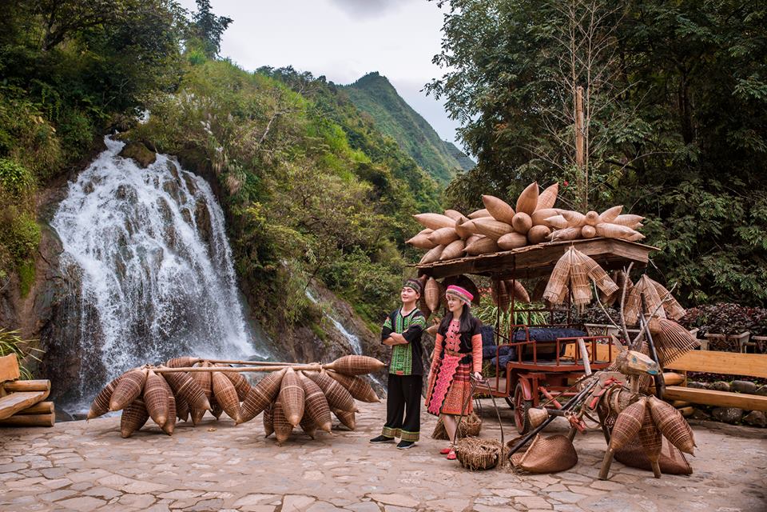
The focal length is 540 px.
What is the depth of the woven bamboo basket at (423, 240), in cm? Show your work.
Endpoints: (405, 243), (433, 243)
Physical size ≈ 35.1 cm
Apparent size = 433 − 405 = 28 px
Depth = focal length × physical size / apparent size = 540 × 35.1 / 28 = 676.9 cm
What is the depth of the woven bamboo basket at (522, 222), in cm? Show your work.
Endpoints: (522, 212), (522, 234)
Physical size ≈ 23.4 cm
Apparent size = 234 − 212 = 22 px
Depth = focal length × physical size / apparent size = 540 × 23.4 / 22 = 574.4 cm
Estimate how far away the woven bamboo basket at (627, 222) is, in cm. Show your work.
Endpoints: (616, 216), (643, 225)
Physical size ≈ 29.3 cm
Apparent size = √((643 − 616)² + (225 − 216)²) = 28 px
Depth = focal length × physical size / apparent size = 540 × 29.3 / 28 = 565.1 cm
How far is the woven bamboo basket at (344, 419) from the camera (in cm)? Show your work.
Endpoints: (333, 413), (355, 413)
Physical size ≈ 25.9 cm
Apparent size = 355 − 333 = 22 px
Depth = focal length × physical size / apparent size = 540 × 25.9 / 22 = 635.7 cm
